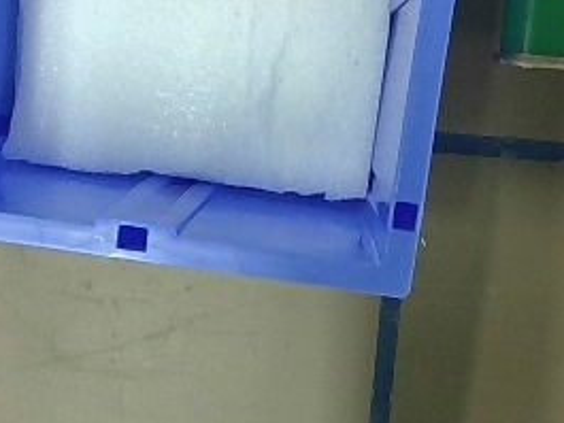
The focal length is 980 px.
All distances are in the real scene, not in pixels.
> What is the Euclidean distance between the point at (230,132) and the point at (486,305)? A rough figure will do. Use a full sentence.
From the point at (230,132) to the point at (486,305) it is 15 centimetres.
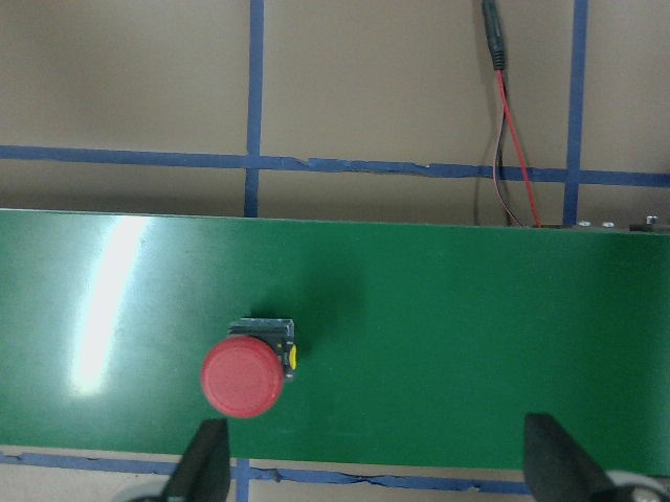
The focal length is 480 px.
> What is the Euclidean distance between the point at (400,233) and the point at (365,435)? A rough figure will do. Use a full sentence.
From the point at (400,233) to the point at (365,435) it is 13 centimetres.
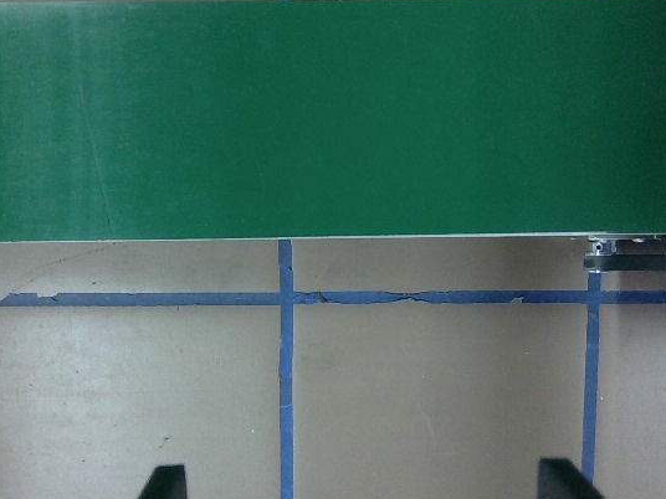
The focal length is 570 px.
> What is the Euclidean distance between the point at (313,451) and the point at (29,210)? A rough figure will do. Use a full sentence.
From the point at (313,451) to the point at (29,210) it is 27 centimetres.
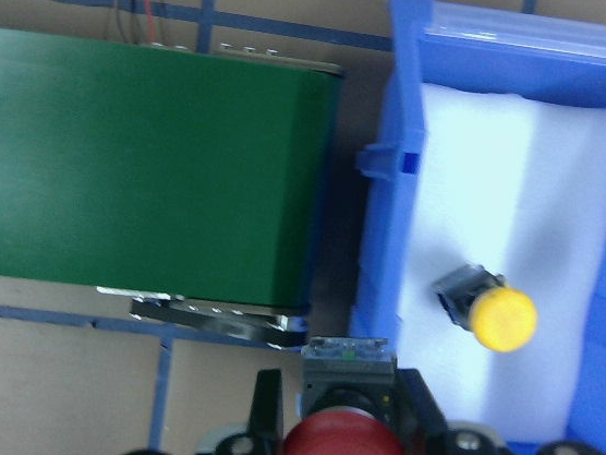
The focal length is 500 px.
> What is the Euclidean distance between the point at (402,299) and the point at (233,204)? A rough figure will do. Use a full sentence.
From the point at (402,299) to the point at (233,204) it is 14 centimetres.
